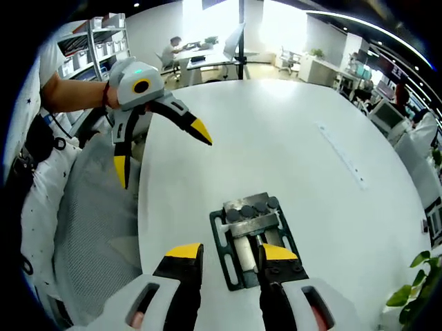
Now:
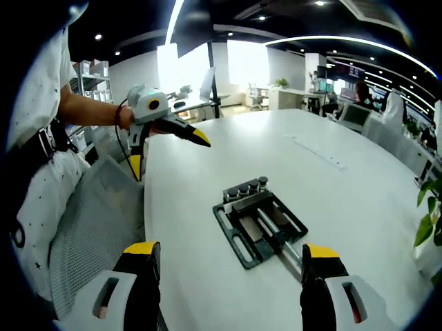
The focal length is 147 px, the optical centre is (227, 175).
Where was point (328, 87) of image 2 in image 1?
[365, 73]
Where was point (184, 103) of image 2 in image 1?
[204, 58]
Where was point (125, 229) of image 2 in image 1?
[119, 222]
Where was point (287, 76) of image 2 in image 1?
[324, 48]
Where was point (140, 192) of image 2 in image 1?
[137, 172]
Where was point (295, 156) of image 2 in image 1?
[320, 157]
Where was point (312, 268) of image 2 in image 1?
on the gripper
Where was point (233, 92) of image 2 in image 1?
[262, 51]
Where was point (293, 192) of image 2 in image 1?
[305, 210]
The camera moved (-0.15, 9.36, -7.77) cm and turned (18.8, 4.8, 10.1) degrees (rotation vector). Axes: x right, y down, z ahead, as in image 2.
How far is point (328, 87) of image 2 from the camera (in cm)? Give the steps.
Same point in image 1: (365, 73)
Lens distortion: too large to triangulate
Depth ≈ 268.8 cm
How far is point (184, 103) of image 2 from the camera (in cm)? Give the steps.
Same point in image 1: (204, 58)
Lens distortion: too large to triangulate
Depth ≈ 93.5 cm
